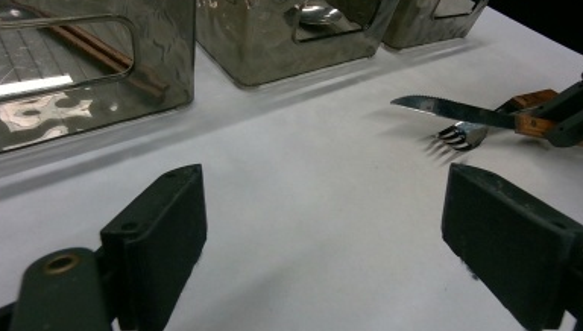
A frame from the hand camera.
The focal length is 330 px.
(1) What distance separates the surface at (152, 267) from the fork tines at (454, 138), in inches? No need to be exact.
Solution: 9 inches
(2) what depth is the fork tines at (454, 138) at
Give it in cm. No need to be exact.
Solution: 24 centimeters
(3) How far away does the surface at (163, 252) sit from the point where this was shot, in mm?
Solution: 70 millimeters
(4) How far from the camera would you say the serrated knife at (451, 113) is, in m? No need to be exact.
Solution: 0.22 meters
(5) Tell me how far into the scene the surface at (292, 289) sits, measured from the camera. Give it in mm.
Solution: 142 millimeters
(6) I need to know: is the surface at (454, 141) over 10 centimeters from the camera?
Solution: yep
